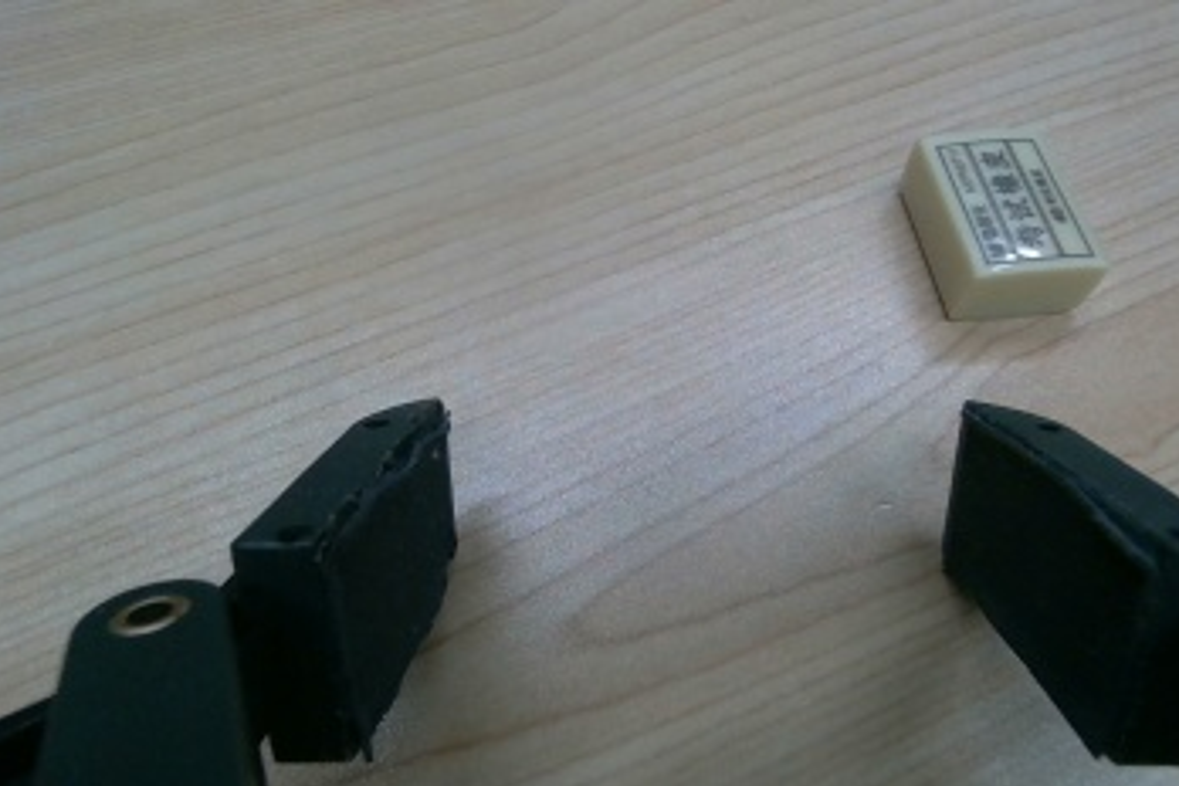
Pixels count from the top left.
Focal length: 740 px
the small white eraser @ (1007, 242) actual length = 3 cm
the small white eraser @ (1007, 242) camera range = 12 cm
